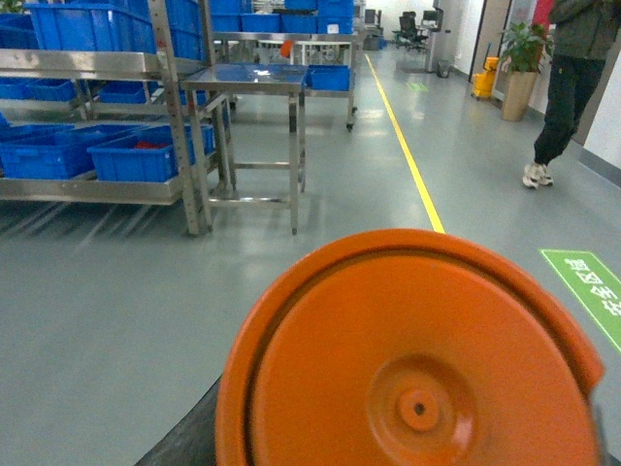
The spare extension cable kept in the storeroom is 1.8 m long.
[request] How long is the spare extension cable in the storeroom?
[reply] 1.8 m
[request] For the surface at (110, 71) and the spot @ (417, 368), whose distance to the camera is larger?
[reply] surface at (110, 71)
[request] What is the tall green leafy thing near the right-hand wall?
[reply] It is a potted plant.
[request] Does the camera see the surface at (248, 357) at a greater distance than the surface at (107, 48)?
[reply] No.
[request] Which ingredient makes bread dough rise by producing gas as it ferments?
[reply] Yeast makes bread dough rise.
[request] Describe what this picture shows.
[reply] A round orange object fills the foreground of a large indoor workspace with a grey floor, metal shelves of blue bins, and a person standing at the right.
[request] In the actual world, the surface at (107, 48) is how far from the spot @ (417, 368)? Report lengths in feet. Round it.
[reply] 6
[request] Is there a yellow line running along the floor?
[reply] Yes, a yellow line runs along the floor.
